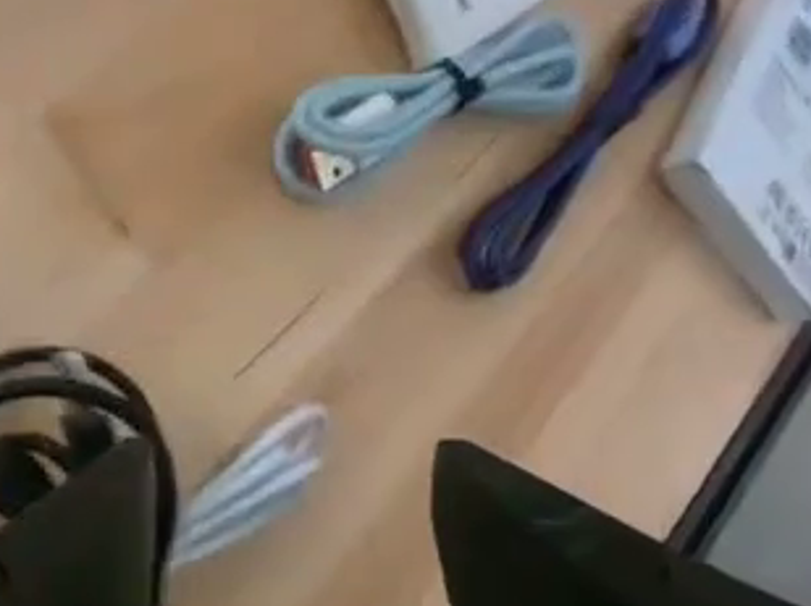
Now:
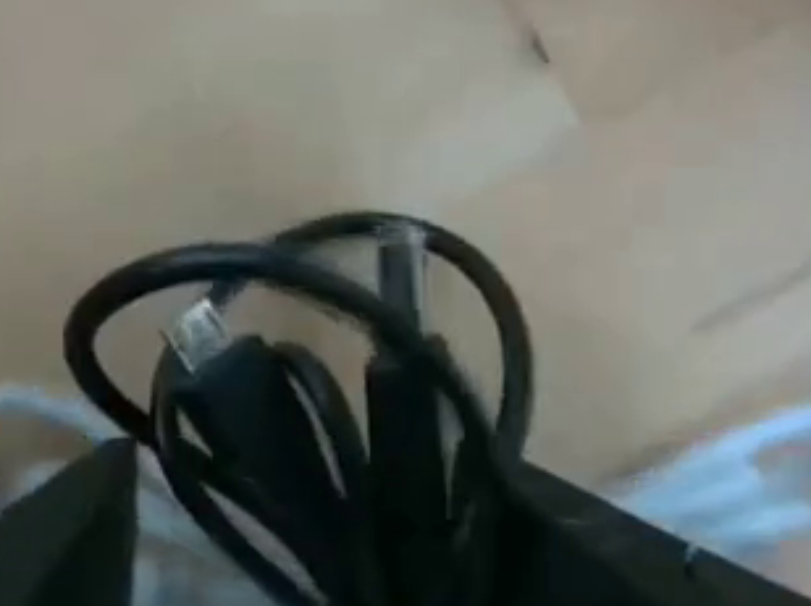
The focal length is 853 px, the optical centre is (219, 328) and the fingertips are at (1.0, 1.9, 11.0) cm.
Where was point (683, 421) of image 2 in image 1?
[241, 431]
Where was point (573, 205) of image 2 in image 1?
[157, 319]
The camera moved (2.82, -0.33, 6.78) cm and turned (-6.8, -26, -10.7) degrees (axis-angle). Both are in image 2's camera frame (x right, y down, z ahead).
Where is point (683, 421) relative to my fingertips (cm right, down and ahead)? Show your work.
In image 1: (241, 431)
Lens distortion: small
Corrected for the turn = (241, 431) rotated by (6.8, 26, 10.7) degrees = (645, 376)
Parallax in y = 376 - 421 = -45 px
Pixels from centre = 376 - 328 = 48 px
Depth = (focal length * move down - pixels from centre * move ahead) / parallax = (853 * (-0.33) - 48 * 6.78) / (-45) = (-281.49 - 325.44) / (-45) = -606.93 / (-45) = 13.5 cm
Right of the camera = (x - centre x) * depth / focal length = (683 - 219) * 13.5 / 853 = 7.3 cm
Down from the camera = (y - centre y) * depth / focal length = (421 - 328) * 13.5 / 853 = 1.5 cm
Offset = (right, down, depth) - fingertips = (7.3, 1.5, 13.5) - (1.0, 1.9, 11.0) = (6.3, -0.4, 2.5) cm
Between the fingers? no
